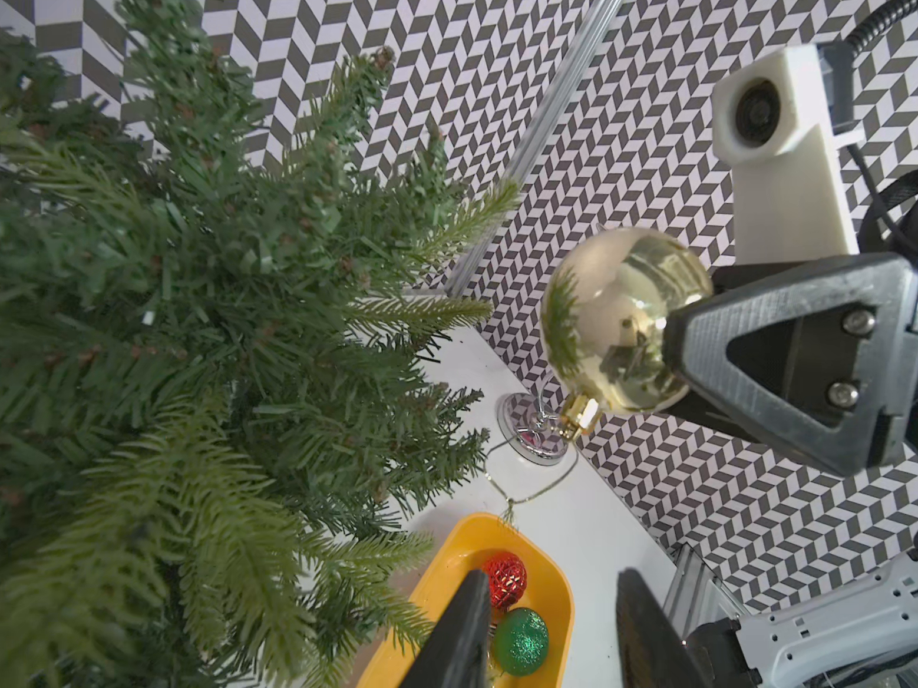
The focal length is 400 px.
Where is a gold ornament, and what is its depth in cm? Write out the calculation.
Location: (614, 311)
Edge pixels: (610, 230), (648, 410)
Apparent size = √((648 - 610)² + (410 - 230)²) = 184 px
Real size ≈ 5.6 cm
Depth = focal length · real size / apparent size = 400 · 5.6 / 184 = 12.2 cm
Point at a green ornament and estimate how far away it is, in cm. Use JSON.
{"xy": [522, 641], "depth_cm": 40.5}
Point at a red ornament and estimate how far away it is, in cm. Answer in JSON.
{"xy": [505, 579], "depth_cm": 45.2}
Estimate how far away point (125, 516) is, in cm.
11.3
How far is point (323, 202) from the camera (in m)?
0.126
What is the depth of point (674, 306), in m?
0.116
